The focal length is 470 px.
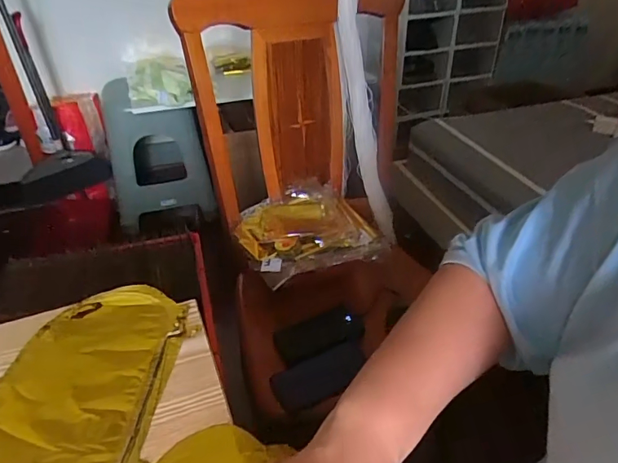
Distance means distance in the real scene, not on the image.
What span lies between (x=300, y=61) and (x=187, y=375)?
80.3 cm

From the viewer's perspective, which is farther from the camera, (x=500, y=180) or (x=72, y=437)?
(x=500, y=180)

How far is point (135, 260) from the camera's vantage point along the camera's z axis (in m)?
0.938

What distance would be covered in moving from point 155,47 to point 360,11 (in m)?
1.727

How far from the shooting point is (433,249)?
1.688m

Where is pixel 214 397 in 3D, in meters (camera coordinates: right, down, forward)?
(-0.077, 0.135, 0.380)

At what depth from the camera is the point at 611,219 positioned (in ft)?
0.852

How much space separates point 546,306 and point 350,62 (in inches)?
34.59

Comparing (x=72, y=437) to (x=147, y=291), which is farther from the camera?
(x=147, y=291)

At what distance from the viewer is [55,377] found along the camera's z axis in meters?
0.392

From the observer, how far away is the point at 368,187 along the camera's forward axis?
1114 mm

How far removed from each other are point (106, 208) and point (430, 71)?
168.0 centimetres

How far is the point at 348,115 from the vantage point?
1112mm

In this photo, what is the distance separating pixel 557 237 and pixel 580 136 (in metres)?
1.737

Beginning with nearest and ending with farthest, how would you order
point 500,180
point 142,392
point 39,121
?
1. point 142,392
2. point 500,180
3. point 39,121

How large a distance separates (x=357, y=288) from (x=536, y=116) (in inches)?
50.68

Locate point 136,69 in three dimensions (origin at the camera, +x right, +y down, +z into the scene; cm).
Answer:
(-75.1, -70.5, 203.1)

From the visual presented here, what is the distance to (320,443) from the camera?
0.305 m

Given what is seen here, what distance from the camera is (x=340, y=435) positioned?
0.301 meters

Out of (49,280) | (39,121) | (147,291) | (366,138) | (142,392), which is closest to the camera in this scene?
(142,392)

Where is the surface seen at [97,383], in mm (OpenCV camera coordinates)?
(-176, 127, 388)

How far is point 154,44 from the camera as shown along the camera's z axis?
2388 millimetres

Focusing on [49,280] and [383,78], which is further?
[383,78]
